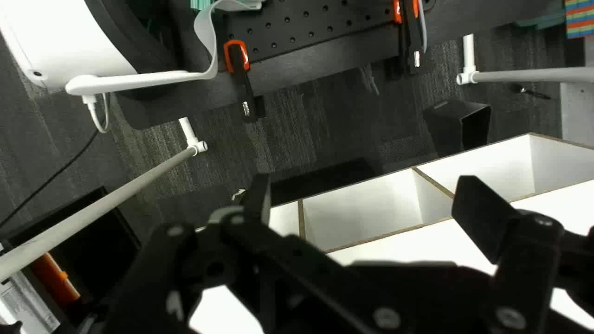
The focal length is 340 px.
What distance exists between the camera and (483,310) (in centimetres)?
7.1

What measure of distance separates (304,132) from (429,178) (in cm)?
72.5

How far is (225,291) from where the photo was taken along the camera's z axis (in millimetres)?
602

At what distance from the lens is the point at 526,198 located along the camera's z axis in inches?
23.20

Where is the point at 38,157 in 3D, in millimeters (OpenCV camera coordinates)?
(-1130, -51, 1486)

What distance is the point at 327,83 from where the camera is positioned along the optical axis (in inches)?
54.64

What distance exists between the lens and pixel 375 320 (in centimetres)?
6.7

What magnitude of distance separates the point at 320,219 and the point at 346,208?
77 millimetres

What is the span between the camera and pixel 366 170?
4.368ft

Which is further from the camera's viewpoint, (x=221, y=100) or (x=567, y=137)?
(x=567, y=137)

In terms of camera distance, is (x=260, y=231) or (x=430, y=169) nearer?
(x=260, y=231)

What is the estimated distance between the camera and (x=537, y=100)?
140.4 cm

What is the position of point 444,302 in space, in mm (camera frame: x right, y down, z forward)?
(35, 32, 82)

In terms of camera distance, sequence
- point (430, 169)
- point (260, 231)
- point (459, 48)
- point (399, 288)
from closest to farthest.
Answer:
point (399, 288) → point (260, 231) → point (430, 169) → point (459, 48)

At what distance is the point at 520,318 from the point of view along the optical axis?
0.067 m

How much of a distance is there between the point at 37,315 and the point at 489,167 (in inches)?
51.82

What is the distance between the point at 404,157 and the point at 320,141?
369 mm

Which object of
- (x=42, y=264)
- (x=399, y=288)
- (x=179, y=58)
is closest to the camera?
(x=399, y=288)

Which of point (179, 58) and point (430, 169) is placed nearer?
point (179, 58)

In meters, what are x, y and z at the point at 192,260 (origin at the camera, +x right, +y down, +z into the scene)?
(-0.033, 0.029, 0.107)

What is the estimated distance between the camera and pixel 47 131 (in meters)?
1.454

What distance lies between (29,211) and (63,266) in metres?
0.609

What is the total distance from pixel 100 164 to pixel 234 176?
58.5 centimetres
